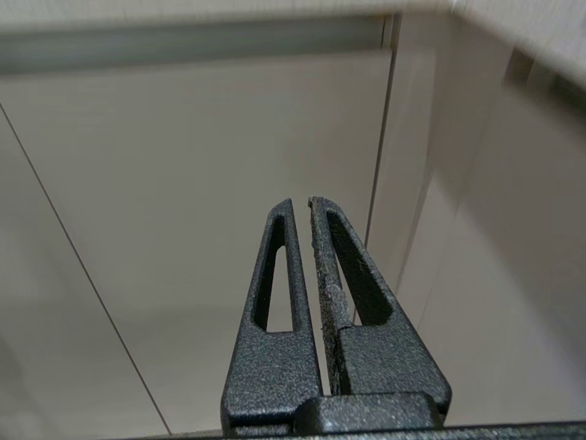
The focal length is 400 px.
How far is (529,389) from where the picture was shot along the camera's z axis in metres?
0.289

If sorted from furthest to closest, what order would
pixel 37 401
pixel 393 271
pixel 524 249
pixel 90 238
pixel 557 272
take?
pixel 37 401, pixel 393 271, pixel 90 238, pixel 524 249, pixel 557 272

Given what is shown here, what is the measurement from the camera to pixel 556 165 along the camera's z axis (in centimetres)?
23.1

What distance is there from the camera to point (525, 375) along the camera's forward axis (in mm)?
290

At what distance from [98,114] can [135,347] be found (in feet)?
1.079

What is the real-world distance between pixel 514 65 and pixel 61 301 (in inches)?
19.28

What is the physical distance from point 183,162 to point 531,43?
0.874 feet

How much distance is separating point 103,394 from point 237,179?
434 millimetres

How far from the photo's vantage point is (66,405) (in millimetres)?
588

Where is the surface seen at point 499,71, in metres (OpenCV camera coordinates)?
(0.132, -0.095, 0.258)

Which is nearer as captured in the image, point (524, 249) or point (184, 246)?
point (524, 249)

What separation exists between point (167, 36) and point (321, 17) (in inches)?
4.44

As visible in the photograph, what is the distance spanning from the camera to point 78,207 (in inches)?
14.55

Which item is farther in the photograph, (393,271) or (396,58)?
(393,271)

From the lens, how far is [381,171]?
1.254ft

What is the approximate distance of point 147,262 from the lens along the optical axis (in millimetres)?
422

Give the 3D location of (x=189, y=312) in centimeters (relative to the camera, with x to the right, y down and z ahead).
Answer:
(-12.8, 11.3, 48.1)

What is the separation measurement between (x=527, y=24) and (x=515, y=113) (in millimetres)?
58

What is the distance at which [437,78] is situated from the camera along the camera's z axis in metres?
0.329

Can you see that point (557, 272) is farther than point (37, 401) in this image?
No

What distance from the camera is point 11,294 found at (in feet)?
1.413

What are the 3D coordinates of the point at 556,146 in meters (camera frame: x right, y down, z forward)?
(0.148, -0.041, 0.228)

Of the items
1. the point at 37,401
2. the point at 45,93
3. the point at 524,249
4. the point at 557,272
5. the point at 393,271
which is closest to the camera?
the point at 557,272
